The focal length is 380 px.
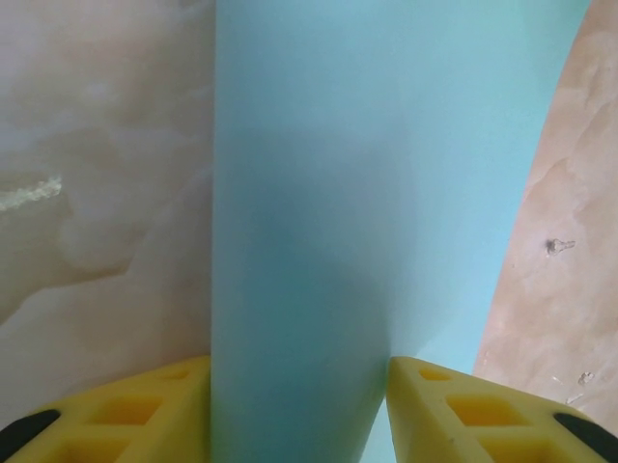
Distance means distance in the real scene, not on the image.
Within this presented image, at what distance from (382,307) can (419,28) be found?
66 millimetres

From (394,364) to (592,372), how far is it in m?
0.134

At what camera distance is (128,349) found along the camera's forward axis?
84 mm

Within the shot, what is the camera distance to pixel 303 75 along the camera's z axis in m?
0.077

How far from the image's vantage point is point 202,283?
0.284 feet

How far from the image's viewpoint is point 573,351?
15.3 cm

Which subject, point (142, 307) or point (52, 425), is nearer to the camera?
point (52, 425)

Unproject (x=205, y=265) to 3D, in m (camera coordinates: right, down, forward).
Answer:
(-0.022, 0.007, 0.086)

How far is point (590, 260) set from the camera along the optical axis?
0.143m

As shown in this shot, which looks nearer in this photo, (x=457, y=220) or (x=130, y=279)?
(x=130, y=279)

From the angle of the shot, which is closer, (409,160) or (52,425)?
(52,425)

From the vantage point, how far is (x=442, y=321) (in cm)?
11.1

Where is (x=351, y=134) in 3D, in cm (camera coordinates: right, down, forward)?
(1.1, -2.2, 8.4)

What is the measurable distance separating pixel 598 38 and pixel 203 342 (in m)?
0.146

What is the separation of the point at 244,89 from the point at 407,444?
0.258 feet

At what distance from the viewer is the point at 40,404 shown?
0.261 feet

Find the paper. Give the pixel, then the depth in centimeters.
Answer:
(319,193), 8.3 centimeters

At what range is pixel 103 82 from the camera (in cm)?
7.0
